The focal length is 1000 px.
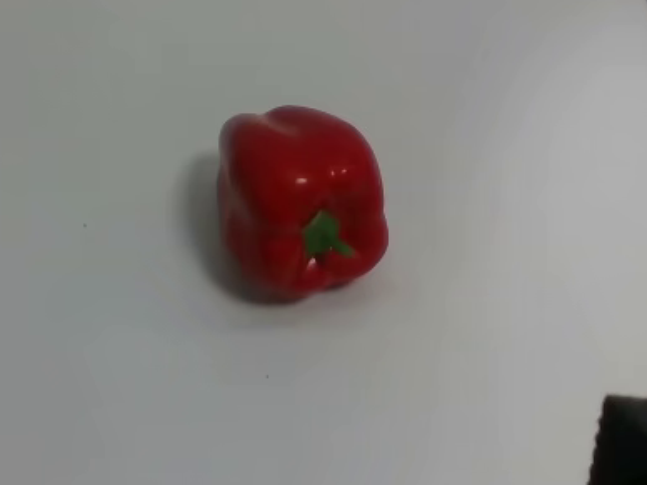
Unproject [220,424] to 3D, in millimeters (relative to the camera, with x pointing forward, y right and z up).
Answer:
(423, -43, -77)

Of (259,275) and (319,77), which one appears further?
(319,77)

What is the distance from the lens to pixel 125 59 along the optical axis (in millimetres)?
563

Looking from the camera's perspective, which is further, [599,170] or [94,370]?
[599,170]

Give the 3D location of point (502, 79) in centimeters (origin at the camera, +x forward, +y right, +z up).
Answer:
(56.9, 9.9, 9.1)

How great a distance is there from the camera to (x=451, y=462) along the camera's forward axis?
0.420 metres

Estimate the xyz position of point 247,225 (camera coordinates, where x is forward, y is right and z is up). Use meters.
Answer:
(0.439, -0.033, 0.007)

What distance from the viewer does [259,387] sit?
0.436 m

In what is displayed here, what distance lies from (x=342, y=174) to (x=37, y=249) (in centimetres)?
15.4

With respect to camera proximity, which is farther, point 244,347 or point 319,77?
point 319,77

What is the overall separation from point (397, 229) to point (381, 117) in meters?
0.078

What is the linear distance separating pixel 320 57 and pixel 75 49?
0.461 feet

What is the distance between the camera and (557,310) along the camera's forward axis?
47.1cm

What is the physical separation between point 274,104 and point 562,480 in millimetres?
246

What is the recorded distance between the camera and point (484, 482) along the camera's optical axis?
41.5cm

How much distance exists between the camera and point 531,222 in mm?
505

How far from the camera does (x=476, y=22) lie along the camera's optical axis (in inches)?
23.59

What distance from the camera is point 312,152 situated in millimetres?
439

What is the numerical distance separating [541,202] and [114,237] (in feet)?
0.697

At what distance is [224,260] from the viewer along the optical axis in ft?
1.567

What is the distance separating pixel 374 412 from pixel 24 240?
0.187 metres
